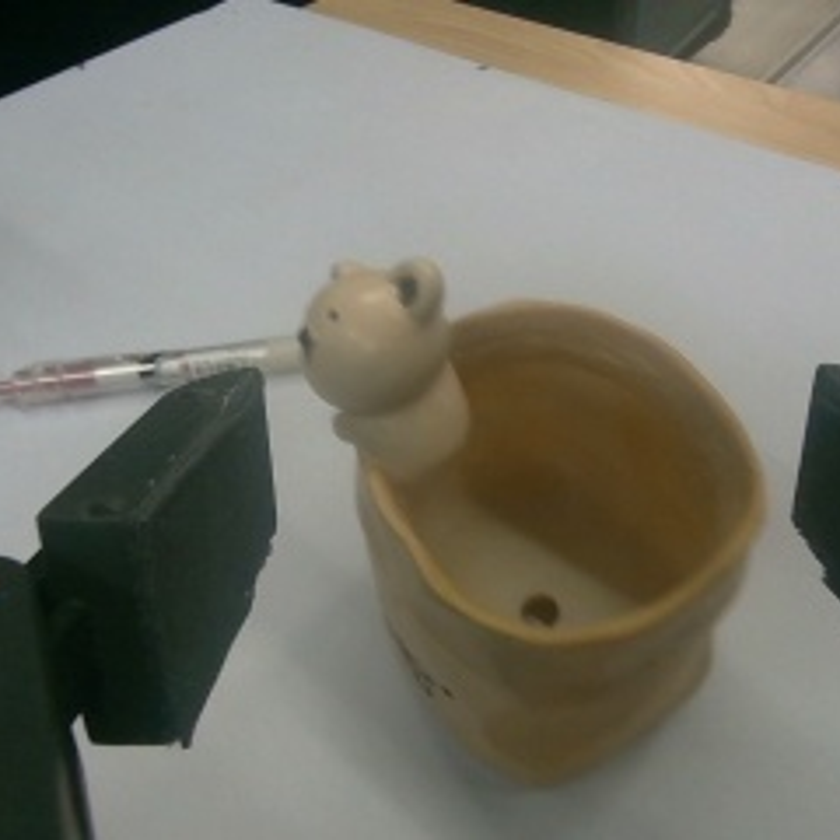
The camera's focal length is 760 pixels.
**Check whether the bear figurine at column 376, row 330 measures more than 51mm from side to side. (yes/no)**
no

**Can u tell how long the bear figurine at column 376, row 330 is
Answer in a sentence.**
The span of the bear figurine at column 376, row 330 along its longest direction is 37mm.

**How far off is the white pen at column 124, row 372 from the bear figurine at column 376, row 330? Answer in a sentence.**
The actual distance between the bear figurine at column 376, row 330 and the white pen at column 124, row 372 is close to 166mm.

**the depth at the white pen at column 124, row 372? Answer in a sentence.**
The camera is separated from the white pen at column 124, row 372 by 252mm.

